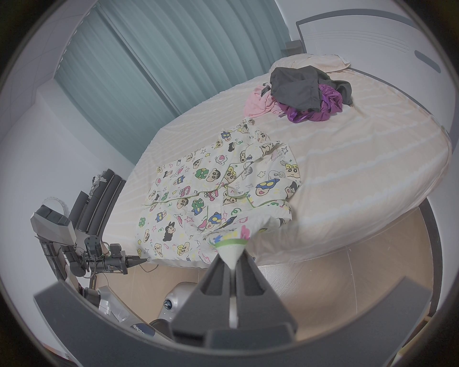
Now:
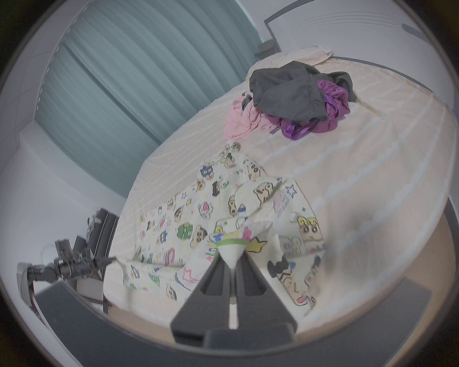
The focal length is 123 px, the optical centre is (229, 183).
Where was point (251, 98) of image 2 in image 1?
[269, 88]
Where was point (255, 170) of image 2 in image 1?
[263, 136]
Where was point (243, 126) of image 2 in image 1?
[259, 108]
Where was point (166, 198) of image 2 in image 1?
[186, 154]
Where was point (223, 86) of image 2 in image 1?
[246, 73]
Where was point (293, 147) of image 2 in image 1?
[292, 127]
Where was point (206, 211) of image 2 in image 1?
[222, 160]
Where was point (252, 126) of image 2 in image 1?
[266, 110]
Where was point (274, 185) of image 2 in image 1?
[274, 144]
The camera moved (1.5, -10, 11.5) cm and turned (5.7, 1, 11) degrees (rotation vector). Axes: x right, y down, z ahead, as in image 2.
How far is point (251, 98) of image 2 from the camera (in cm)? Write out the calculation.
In image 1: (269, 88)
Lens distortion: too large to triangulate
Depth by eye ≈ 38.7 cm
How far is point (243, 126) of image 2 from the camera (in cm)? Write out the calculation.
In image 1: (259, 108)
Lens distortion: too large to triangulate
Depth by eye ≈ 40.6 cm
